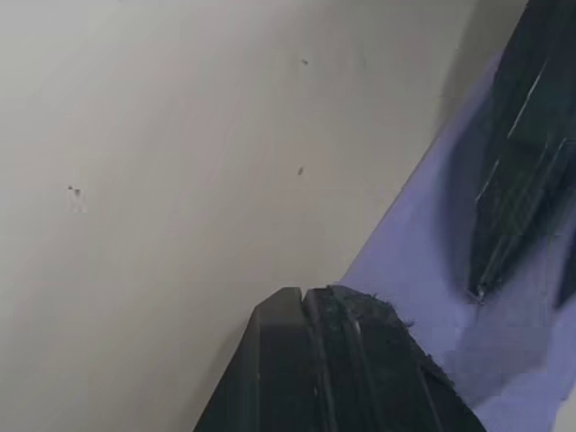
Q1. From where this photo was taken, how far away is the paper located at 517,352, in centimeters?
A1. 9.0

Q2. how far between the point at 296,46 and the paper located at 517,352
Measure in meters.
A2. 0.081

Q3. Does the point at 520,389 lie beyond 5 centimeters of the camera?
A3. Yes.

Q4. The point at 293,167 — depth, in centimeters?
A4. 11.5

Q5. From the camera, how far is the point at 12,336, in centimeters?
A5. 9.6

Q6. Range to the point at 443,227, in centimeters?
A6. 10.2

